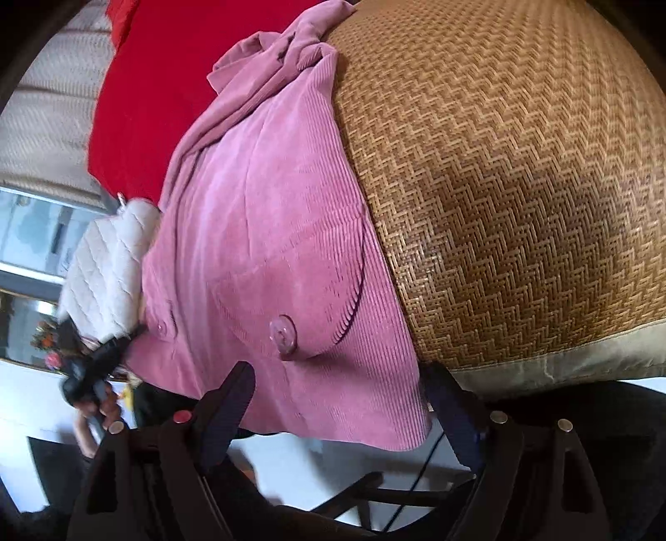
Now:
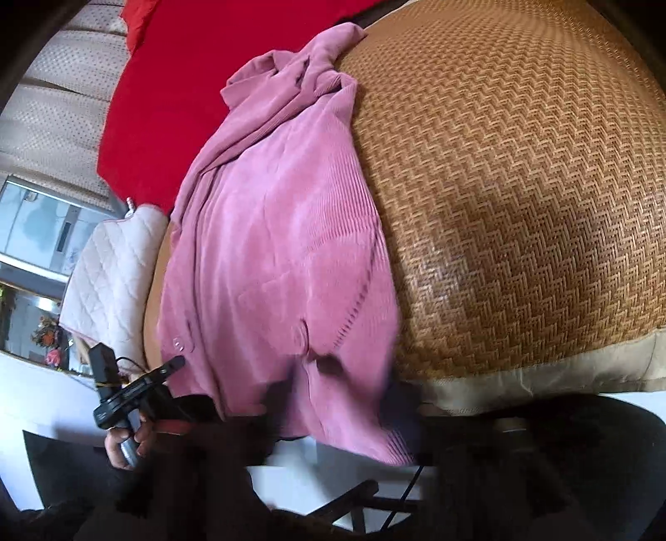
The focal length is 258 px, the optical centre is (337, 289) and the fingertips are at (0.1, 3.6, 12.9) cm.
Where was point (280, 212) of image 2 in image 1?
[260, 196]
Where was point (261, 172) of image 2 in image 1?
[241, 154]
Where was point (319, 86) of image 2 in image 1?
[301, 59]
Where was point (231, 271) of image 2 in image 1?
[208, 261]
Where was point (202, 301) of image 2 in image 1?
[187, 293]
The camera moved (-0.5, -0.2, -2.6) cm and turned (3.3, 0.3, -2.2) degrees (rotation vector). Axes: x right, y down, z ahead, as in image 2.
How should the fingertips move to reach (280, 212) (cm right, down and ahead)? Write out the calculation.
In image 1: (260, 196)
Lens distortion: too large to triangulate
Estimated depth ≈ 16.2 cm
Right of the camera ≈ -3.8 cm
Down from the camera ≈ -5.0 cm
From the fingertips = (right, down, depth) − fingertips = (-3.8, -5.0, 16.2) − (0.1, 3.6, 12.9) = (-3.9, -8.6, 3.3) cm
Between the fingers? no
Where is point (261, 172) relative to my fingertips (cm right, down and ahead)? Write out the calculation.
In image 1: (241, 154)
Lens distortion: too large to triangulate
Estimated depth ≈ 19.4 cm
Right of the camera ≈ -6.4 cm
Down from the camera ≈ -9.8 cm
From the fingertips = (right, down, depth) − fingertips = (-6.4, -9.8, 19.4) − (0.1, 3.6, 12.9) = (-6.5, -13.4, 6.5) cm
Between the fingers? no
